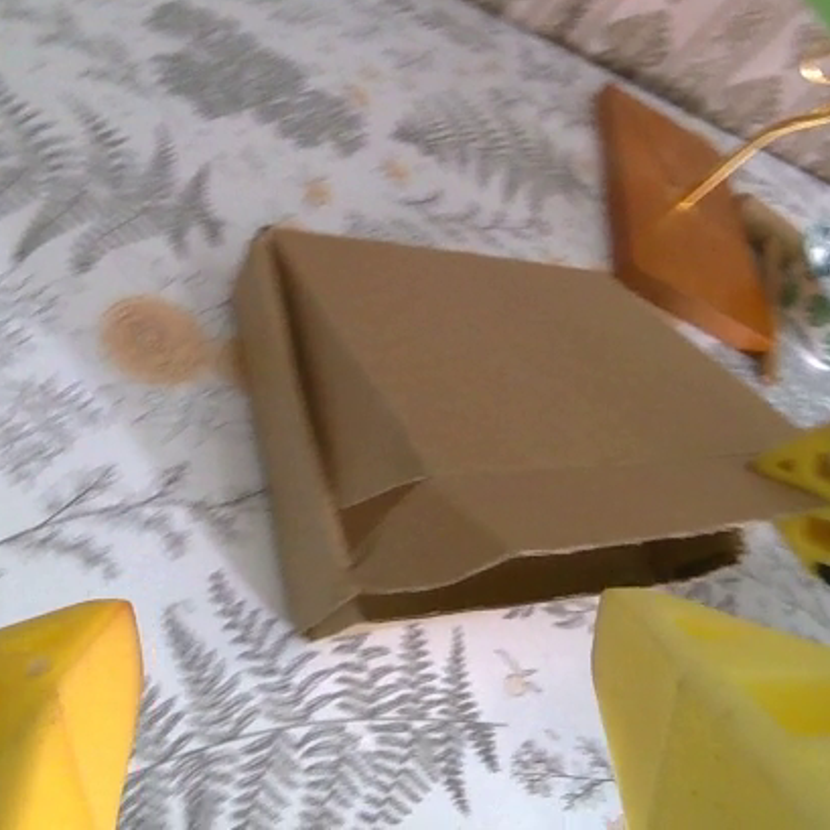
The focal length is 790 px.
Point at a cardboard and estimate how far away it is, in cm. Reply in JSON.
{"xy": [494, 433], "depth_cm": 23.6}
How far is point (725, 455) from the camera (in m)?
0.262
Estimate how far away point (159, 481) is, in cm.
27.1
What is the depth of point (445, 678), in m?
0.283
